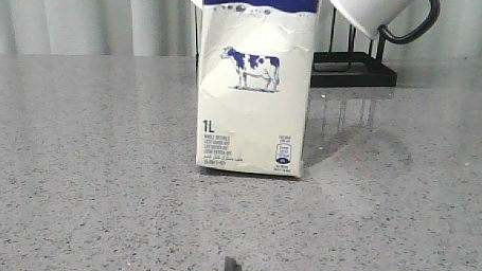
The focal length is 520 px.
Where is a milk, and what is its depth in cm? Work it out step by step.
Position in the image: (260, 0)
Edge pixels: (201, 58), (310, 67)
Span in the image = sqrt((310 - 201)^2 + (67 - 58)^2) = 109 px
Actual span: about 7.0 cm
Distance = focal length * actual span / span in the image = 520 * 7.0 / 109 = 33.4 cm
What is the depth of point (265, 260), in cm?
27.0
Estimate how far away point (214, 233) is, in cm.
29.6
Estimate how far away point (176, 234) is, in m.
0.295
